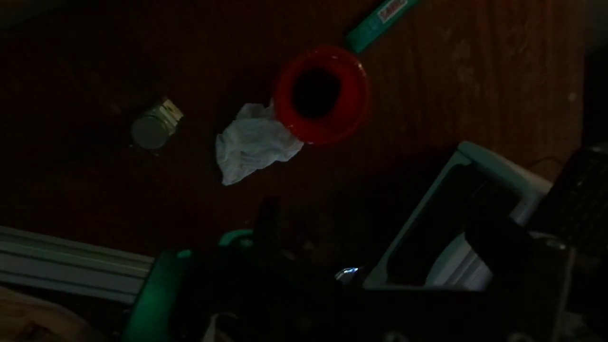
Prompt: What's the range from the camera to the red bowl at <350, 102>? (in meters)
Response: 0.550 m

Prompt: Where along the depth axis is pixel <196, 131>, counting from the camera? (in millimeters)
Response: 557 mm

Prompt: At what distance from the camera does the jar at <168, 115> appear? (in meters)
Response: 0.475 m

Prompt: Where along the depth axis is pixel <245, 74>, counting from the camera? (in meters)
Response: 0.533 m

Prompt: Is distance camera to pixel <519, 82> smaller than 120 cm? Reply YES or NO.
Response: YES

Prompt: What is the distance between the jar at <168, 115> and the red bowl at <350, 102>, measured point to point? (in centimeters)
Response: 27.0 cm

